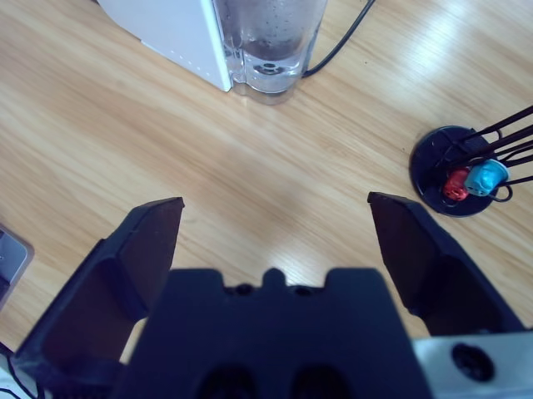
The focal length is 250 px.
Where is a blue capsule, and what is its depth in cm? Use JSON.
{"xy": [485, 174], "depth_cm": 22.3}
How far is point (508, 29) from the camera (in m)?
0.32
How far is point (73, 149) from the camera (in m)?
0.28
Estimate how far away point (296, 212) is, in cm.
28.7
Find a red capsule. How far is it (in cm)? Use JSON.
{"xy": [455, 185], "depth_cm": 25.8}
